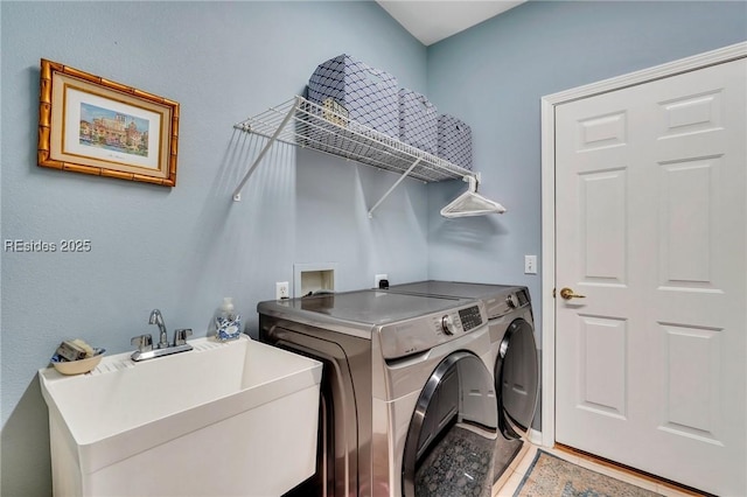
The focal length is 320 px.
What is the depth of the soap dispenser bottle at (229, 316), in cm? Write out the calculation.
Edges: (225, 297), (229, 341)
Physical size ≈ 18.2 cm
Size in pixels = √((229 − 225)² + (341 − 297)²) = 44 px
Distance from the camera = focal length × physical size / size in pixels = 320 × 18.2 / 44 = 132.4 cm
